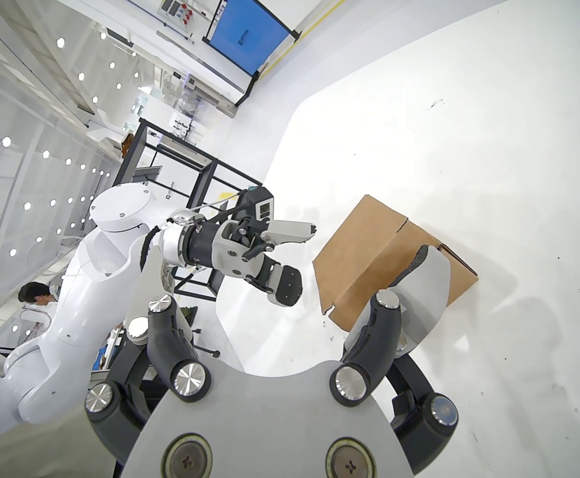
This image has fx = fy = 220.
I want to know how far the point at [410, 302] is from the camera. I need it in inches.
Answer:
I'd say 3.1 in.
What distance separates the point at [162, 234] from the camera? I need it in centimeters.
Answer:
Roughly 25.6 cm.
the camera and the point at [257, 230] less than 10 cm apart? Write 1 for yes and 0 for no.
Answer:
0
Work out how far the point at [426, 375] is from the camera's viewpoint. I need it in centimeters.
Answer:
Looks like 17.2 cm.
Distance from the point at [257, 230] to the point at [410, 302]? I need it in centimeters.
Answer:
It comes to 16.9 cm.
